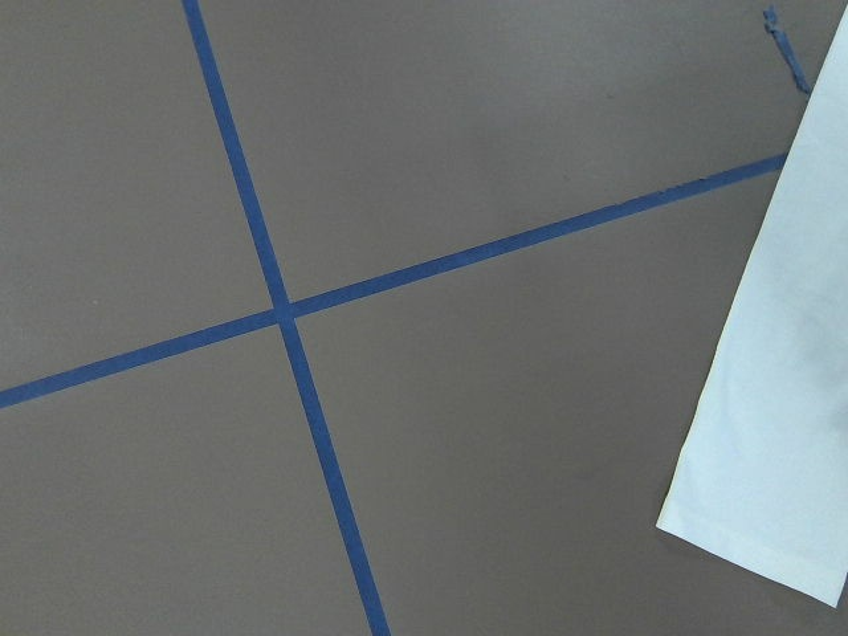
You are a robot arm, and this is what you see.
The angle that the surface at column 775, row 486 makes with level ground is 0°.
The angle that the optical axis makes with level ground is 79°.
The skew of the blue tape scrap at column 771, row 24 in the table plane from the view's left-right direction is 70°.
